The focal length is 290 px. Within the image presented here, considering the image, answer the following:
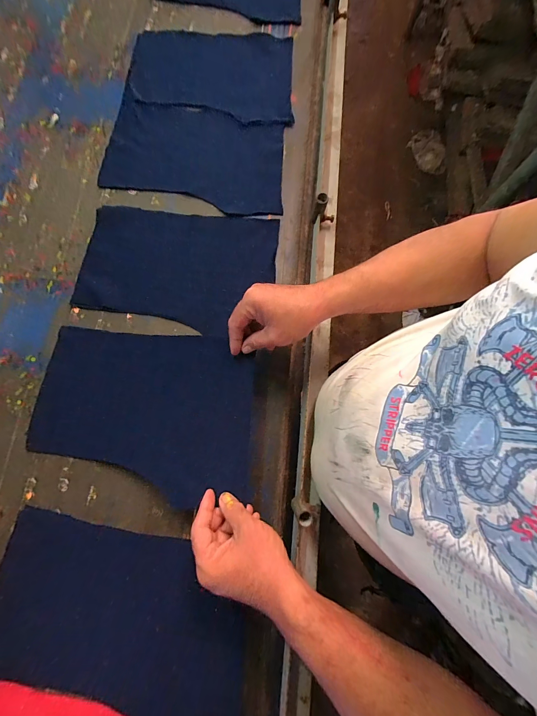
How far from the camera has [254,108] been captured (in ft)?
1.894

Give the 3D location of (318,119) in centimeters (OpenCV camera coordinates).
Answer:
(11.0, -52.6, 64.2)

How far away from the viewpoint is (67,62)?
24.41 inches

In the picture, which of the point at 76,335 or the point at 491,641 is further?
the point at 76,335

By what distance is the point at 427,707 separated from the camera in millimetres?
254

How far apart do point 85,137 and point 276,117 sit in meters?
0.384

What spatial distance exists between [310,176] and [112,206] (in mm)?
388

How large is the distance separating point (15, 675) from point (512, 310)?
2.313 feet

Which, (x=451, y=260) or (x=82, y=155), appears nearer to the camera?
(x=451, y=260)

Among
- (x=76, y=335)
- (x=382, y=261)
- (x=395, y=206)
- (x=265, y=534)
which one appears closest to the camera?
(x=265, y=534)

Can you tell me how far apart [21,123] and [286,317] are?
720 millimetres

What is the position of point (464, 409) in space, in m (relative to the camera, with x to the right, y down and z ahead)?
(0.157, 0.041, 0.233)

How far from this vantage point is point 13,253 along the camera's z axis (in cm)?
52.8

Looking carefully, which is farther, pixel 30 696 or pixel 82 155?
pixel 82 155

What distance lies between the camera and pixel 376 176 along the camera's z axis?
1525mm

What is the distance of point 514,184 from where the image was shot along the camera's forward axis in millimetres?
813

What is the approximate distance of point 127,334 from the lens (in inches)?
18.99

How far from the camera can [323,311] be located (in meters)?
0.364

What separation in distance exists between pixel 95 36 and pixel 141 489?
3.128ft

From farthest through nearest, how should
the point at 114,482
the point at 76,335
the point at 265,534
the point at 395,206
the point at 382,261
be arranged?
the point at 395,206 → the point at 76,335 → the point at 114,482 → the point at 382,261 → the point at 265,534

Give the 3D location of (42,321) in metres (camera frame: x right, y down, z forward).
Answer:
(-0.388, -0.063, 0.499)

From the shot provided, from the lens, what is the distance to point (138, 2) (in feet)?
2.244

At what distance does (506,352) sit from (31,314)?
2.142 ft
